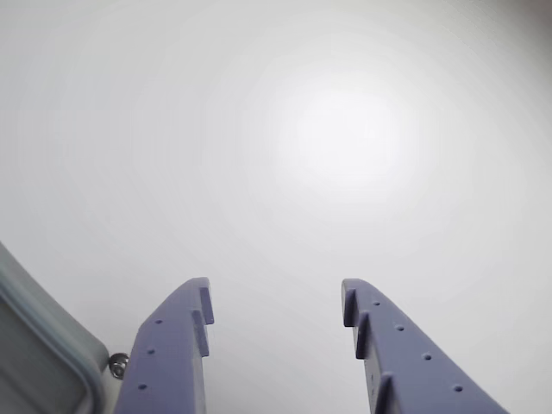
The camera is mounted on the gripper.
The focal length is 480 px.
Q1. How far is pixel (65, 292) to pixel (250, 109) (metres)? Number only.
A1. 0.184

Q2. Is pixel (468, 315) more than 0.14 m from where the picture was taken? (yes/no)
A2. yes

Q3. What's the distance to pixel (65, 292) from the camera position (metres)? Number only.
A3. 0.287

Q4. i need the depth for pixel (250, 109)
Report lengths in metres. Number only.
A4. 0.307

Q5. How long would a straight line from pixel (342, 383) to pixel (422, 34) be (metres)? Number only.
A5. 0.251

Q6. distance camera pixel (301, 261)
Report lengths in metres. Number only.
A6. 0.302

